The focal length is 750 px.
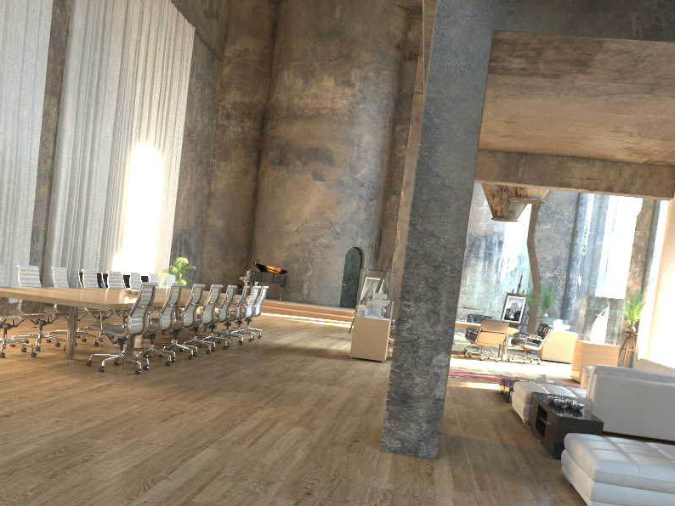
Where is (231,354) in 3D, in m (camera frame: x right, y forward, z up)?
(-1.59, 11.08, -1.52)

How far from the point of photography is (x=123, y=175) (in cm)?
1975

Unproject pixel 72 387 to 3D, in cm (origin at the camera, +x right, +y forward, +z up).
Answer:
(-248, 680, -125)

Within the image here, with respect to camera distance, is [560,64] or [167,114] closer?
[560,64]

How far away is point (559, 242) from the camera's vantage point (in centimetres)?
1947

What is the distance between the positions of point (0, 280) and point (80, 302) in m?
1.58

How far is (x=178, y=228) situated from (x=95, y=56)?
8.22 metres

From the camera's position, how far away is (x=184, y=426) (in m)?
5.72

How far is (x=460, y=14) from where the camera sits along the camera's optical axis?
5850 millimetres

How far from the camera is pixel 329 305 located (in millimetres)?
27290

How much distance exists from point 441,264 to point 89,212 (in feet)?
46.0

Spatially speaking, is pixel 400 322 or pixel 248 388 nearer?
pixel 400 322

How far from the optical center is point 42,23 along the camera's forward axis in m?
15.3

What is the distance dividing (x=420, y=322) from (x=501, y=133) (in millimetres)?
6944

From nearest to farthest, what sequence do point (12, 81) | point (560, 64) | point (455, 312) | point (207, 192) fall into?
point (455, 312), point (560, 64), point (12, 81), point (207, 192)

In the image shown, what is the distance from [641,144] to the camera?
11703 mm

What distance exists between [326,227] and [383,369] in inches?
633

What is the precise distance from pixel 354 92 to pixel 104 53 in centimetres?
1143

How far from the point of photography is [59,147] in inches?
647

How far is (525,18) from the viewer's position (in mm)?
5794

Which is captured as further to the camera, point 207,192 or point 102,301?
point 207,192

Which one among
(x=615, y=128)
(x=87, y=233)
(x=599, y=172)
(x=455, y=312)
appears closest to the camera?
(x=455, y=312)

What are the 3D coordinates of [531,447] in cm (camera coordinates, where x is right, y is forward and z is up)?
(174, 662, -174)
